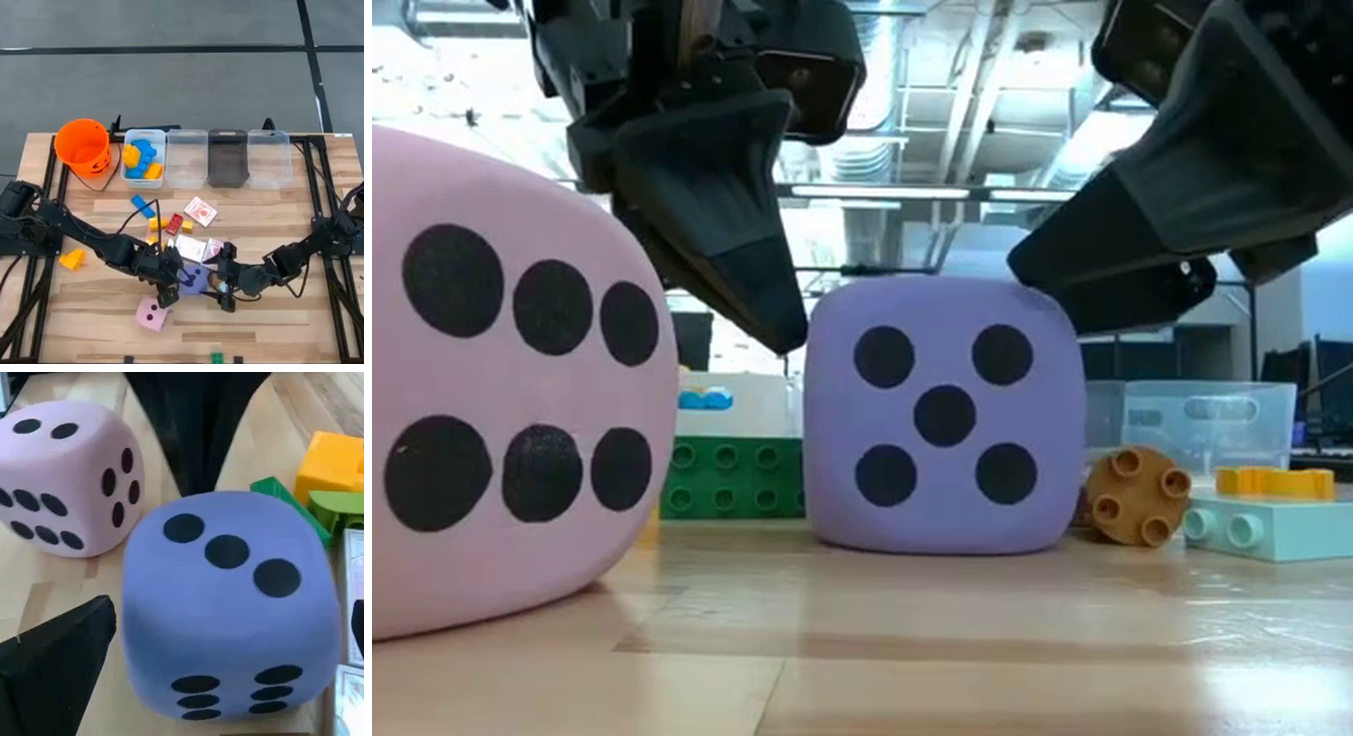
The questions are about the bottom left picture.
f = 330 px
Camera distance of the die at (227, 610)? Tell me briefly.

The camera is 109 millimeters from the die at (227, 610).

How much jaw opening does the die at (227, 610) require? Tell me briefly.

Just about 75 millimeters.

